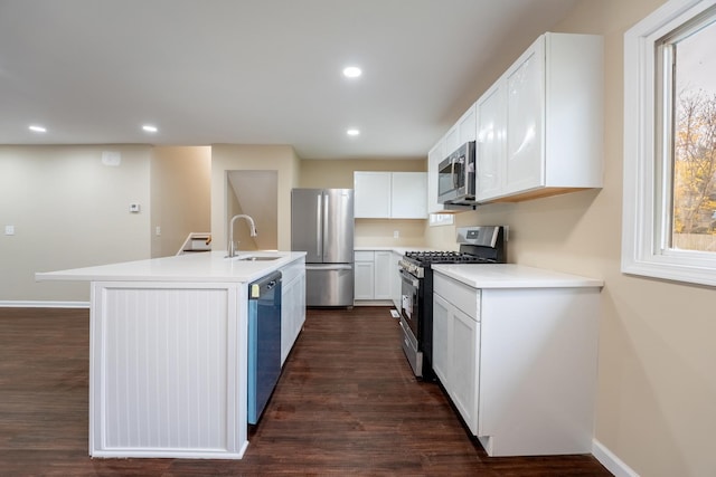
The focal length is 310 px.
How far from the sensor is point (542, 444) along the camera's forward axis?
1.56m

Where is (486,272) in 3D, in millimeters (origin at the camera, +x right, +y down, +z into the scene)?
(754, 197, 1847)

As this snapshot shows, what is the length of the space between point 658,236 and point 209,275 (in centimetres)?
200

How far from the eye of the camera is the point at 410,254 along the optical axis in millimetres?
2959

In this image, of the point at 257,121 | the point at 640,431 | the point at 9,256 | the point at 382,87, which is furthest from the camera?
the point at 9,256

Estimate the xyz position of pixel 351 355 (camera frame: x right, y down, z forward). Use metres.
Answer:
(-0.06, 1.06, 2.84)

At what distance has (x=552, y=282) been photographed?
1.52 m

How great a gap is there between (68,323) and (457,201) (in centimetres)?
463

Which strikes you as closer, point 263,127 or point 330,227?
point 263,127

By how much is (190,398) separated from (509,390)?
157cm

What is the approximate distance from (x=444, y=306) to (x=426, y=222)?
3.23m

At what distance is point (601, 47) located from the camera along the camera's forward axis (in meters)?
1.51

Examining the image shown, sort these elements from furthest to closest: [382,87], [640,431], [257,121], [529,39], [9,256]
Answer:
[9,256] > [257,121] > [382,87] > [529,39] > [640,431]

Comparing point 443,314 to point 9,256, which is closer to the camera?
point 443,314

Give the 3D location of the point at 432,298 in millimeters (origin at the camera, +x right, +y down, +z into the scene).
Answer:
(540, 439, 2279)

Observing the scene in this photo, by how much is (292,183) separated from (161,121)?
170cm

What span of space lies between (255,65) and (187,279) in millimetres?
1687

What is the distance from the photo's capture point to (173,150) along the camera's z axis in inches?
199

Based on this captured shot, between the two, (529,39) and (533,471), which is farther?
(529,39)

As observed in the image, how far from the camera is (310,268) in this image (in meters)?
4.50

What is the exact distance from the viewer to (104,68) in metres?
2.38

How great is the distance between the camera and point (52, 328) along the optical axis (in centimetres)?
353

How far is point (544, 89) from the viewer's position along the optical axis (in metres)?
1.52
